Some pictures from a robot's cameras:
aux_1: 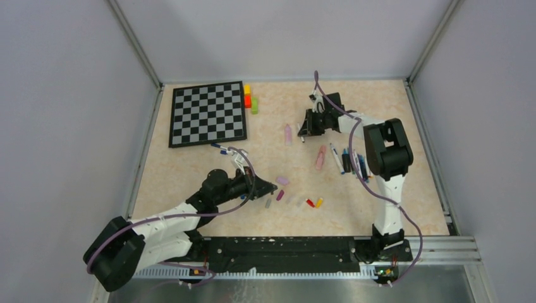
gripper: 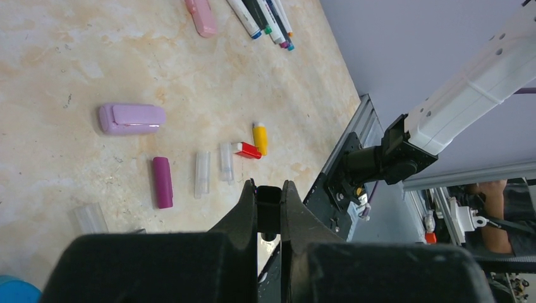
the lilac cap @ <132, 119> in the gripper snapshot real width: 0.9 in.
